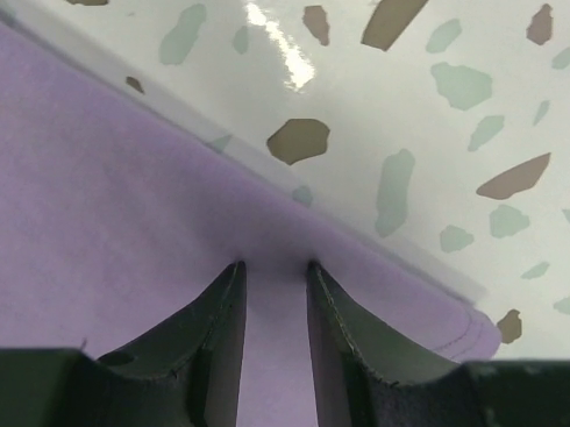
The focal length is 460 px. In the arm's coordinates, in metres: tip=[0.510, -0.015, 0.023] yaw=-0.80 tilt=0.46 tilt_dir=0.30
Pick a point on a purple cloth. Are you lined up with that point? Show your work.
Purple cloth: at (64, 220)
Spot straight below the gripper: (270, 262)
Gap right in the picture: about -0.062 m
Gap up in the picture: about 0.021 m
Picture right, in the arm's axes = (cos(yaw), sin(yaw)) = (cos(-0.80), sin(-0.80)) = (0.697, -0.717)
Picture up, in the arm's axes = (-sin(yaw), cos(yaw)) = (0.717, 0.697)
Move = gap right * picture right + gap up * picture up = -0.062 * (0.697, -0.717) + 0.021 * (0.717, 0.697) = (-0.028, 0.059) m
Target = tip + move = (0.510, -0.015) + (-0.028, 0.059) = (0.482, 0.044) m
Distance to move = sqrt((-0.028)^2 + 0.059^2) = 0.065 m
Lined up (within 0.02 m)? 0.065 >= 0.02, so no
